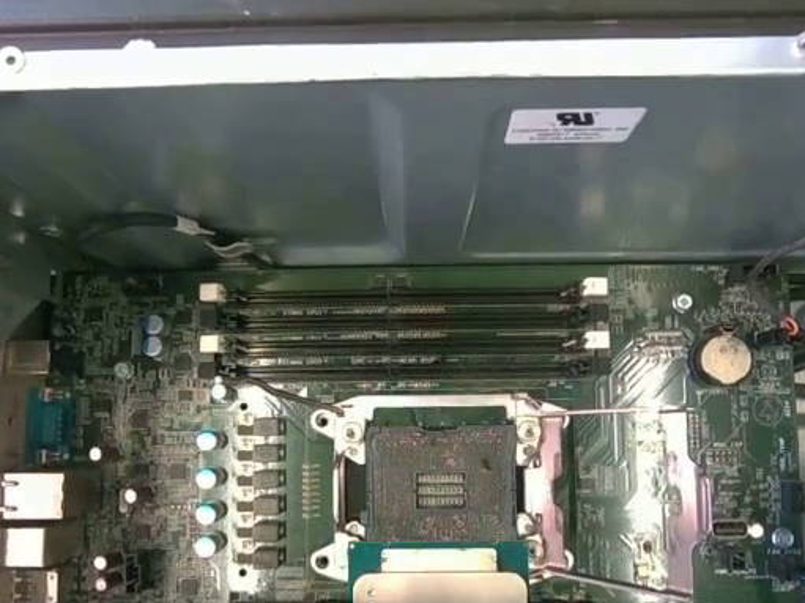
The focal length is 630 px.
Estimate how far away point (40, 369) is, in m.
0.23
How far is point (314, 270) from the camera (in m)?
0.26
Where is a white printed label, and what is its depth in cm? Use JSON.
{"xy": [569, 125], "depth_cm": 14.6}
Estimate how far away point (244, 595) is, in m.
0.25
